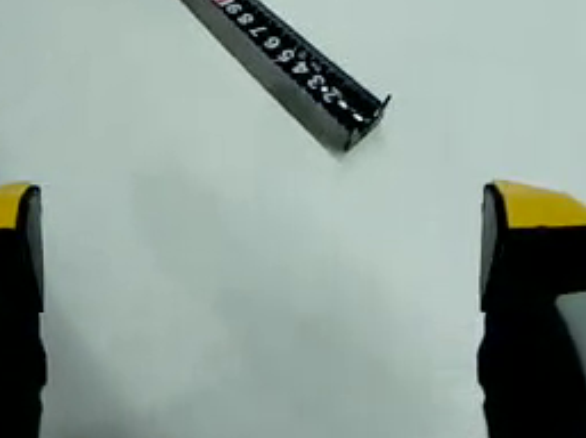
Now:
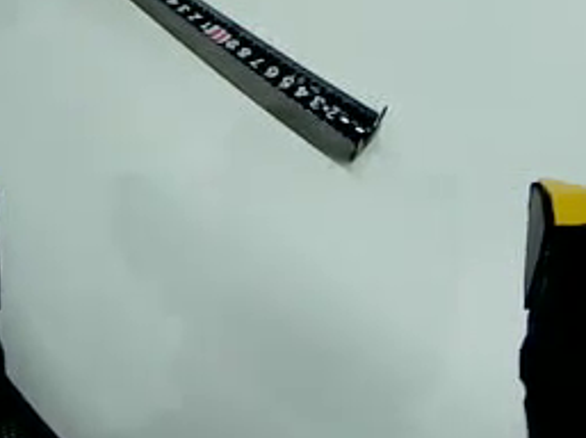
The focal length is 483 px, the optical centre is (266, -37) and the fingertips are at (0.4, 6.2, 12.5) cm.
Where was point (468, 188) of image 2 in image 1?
[459, 187]
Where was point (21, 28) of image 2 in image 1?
out of view
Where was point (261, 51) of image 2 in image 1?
[263, 18]
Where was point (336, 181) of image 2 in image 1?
[332, 172]
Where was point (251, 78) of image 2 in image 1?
[250, 49]
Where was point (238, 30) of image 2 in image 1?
out of view
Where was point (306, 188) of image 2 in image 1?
[303, 178]
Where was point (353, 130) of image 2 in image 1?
[351, 118]
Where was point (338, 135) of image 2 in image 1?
[333, 121]
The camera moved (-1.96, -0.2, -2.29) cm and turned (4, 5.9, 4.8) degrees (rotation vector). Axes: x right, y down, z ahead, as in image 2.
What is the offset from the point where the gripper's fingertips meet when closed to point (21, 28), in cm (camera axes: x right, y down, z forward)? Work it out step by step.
In image 1: out of view, so can't triangulate
Depth by eye ≈ 28.0 cm
Right of the camera ≈ -15.7 cm
Down from the camera ≈ 4.2 cm
From the fingertips = (right, down, depth) − fingertips = (-15.7, 4.2, 28.0) − (0.4, 6.2, 12.5) = (-16.1, -2.0, 15.5) cm
Would closing now pinch that exact spot? no
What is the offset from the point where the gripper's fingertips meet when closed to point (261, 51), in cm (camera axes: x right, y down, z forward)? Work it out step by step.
In image 1: (263, 18)
Lens distortion: small
Corrected for the turn = (263, 18) rotated by (-4, -5.9, -4.8) degrees = (219, 55)
Shift in x = 219 − 261 = -42 px
Pixels from centre = 219 − 266 = -47 px
Depth = (focal length × move right − pixels from centre × move ahead) / shift = (483 × (-1.96) − (-47) × (-2.29)) / (-42) = (-946.68 − 107.63) / (-42) = -1054.31 / (-42) = 25.1 cm
Right of the camera = (x − centre x) × depth / focal length = (261 − 266) × 25.1 / 483 = -0.3 cm
Down from the camera = (y − centre y) × depth / focal length = (51 − (-37)) × 25.1 / 483 = 4.6 cm
From the fingertips = (right, down, depth) − fingertips = (-0.3, 4.6, 25.1) − (0.4, 6.2, 12.5) = (-0.7, -1.6, 12.6) cm
Would closing now pinch that exact spot? no
